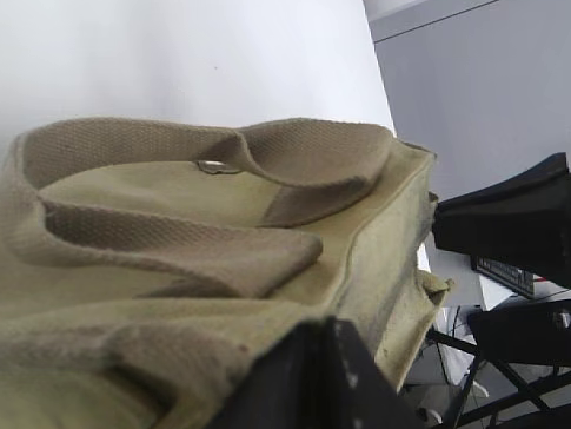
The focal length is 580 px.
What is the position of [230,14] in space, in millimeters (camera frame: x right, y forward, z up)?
(-47, 495, 170)

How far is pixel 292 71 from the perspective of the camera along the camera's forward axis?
56.3cm

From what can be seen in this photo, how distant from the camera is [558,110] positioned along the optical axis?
1.220 m

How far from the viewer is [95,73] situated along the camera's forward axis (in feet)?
1.222

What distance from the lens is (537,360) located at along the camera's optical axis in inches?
68.45

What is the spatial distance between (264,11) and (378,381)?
0.497 metres

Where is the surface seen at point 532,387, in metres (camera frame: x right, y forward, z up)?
(0.777, 1.820, -0.542)

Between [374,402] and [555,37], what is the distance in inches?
50.96

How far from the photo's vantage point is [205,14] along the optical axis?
46.9 cm

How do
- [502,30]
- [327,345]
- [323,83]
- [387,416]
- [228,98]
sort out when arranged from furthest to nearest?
[502,30] → [323,83] → [228,98] → [327,345] → [387,416]

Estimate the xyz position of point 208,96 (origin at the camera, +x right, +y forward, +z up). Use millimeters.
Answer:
(-60, 458, 93)

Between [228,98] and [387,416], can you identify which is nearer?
[387,416]

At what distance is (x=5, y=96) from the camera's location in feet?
1.053

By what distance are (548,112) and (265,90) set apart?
0.921 metres

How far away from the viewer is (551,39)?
119.5cm

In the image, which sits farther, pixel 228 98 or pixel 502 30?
pixel 502 30

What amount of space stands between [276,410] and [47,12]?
336mm

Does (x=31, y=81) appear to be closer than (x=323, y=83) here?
Yes

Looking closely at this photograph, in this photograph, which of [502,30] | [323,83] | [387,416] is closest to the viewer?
[387,416]

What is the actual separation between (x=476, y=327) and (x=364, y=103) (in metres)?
1.324

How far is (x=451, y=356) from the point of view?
2123 millimetres

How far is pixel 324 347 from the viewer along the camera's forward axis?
10.5 cm

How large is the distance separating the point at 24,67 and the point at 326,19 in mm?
381
